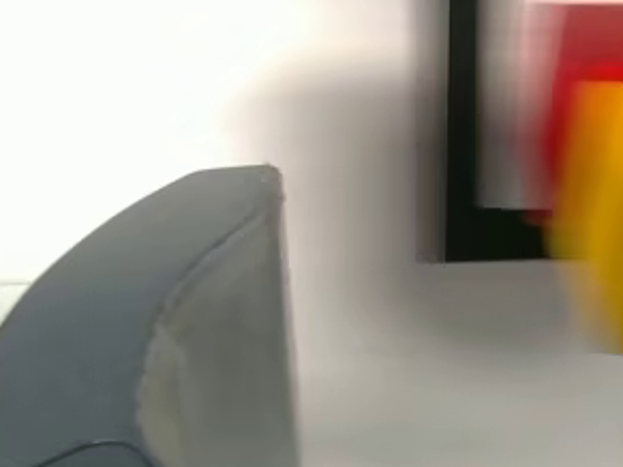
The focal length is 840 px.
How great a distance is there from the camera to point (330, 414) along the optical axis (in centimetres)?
28.9

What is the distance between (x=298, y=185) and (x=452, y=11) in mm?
64

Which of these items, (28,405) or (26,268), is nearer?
(28,405)

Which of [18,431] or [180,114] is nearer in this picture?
[18,431]

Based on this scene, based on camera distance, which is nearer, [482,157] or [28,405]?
[28,405]

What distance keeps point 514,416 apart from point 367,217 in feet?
0.308

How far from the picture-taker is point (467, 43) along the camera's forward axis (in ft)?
0.705

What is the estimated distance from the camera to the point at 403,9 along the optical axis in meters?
0.211

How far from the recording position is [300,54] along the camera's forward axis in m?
0.219

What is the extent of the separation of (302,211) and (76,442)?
0.173m

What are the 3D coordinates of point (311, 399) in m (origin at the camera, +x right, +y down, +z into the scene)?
(0.000, 0.057, 0.286)

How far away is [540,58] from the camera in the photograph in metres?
0.216

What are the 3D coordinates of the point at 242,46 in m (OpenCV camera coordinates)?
(-0.018, -0.049, 0.218)

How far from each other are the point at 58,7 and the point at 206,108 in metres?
0.046

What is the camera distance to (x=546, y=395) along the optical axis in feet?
0.914

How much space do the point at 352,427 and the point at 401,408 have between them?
19 millimetres

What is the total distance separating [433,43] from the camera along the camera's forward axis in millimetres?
215

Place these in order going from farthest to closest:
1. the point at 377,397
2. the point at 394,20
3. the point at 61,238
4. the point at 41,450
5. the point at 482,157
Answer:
the point at 377,397 → the point at 61,238 → the point at 482,157 → the point at 394,20 → the point at 41,450

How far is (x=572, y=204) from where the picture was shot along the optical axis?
17.7 centimetres

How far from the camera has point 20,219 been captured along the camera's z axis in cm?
25.2

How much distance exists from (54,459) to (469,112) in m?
0.173

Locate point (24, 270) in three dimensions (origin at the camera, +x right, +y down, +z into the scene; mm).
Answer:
(-92, 12, 263)

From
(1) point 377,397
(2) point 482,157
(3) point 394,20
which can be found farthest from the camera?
(1) point 377,397
